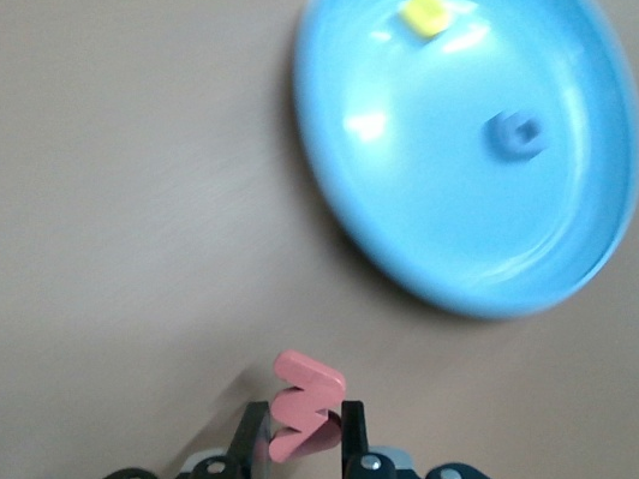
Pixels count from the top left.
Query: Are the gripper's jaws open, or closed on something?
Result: Closed on something
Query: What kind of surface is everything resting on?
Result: A plain greyish-beige surface
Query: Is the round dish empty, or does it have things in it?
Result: It has things in it
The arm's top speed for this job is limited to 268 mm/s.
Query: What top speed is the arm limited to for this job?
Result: The arm is limited to a top speed of 268 mm/s.
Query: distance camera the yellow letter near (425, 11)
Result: Somewhere near 237mm.
